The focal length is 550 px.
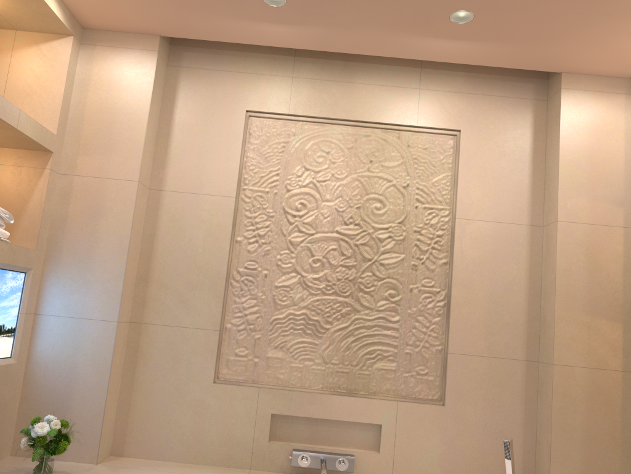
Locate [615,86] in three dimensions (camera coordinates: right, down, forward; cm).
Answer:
(142, -71, 258)

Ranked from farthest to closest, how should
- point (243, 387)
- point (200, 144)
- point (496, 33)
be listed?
point (200, 144)
point (243, 387)
point (496, 33)

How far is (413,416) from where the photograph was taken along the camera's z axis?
8.20 feet

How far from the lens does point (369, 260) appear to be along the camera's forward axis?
8.64ft

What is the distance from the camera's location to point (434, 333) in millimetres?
2585

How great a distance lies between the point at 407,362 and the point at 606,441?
89cm

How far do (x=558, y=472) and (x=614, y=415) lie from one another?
1.15 ft

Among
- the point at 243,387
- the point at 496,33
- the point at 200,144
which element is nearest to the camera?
the point at 496,33

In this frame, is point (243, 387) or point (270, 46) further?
point (270, 46)

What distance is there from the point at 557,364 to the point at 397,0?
168 cm

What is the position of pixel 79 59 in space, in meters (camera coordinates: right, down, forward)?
(-1.12, -0.84, 2.59)

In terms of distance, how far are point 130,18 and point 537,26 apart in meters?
1.77

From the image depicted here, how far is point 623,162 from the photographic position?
2529 millimetres

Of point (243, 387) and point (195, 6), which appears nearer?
point (195, 6)

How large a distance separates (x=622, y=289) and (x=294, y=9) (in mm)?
1883

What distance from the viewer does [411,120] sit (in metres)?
2.71

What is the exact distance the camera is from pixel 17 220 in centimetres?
240

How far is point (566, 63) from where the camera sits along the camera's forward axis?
251 centimetres

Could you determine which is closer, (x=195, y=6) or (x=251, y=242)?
(x=195, y=6)

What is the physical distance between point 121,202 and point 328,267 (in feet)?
3.30

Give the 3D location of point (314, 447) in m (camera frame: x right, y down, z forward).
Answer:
(0.00, 0.95, 2.48)

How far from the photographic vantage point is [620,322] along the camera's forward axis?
7.94 feet

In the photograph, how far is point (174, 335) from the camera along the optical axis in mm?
2550
